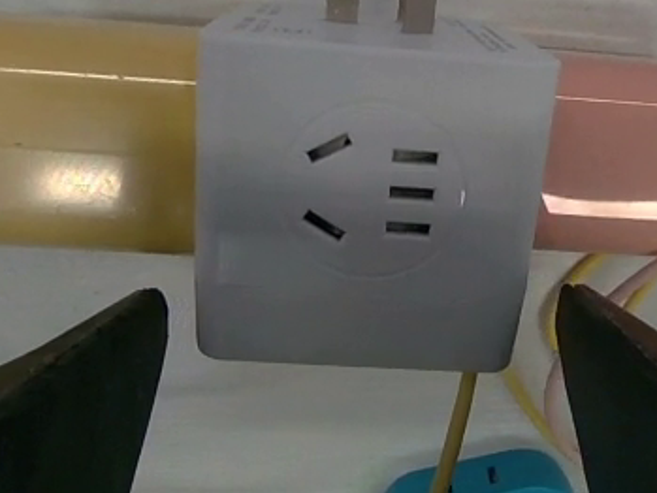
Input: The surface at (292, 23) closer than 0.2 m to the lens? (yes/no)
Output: yes
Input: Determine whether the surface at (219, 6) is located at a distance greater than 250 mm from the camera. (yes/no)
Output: no
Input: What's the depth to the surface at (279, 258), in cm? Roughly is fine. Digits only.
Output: 13
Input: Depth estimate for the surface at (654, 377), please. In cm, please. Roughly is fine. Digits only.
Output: 9
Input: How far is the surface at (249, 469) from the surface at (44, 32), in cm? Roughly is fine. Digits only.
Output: 14
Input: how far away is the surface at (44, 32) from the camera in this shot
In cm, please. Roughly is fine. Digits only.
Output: 13
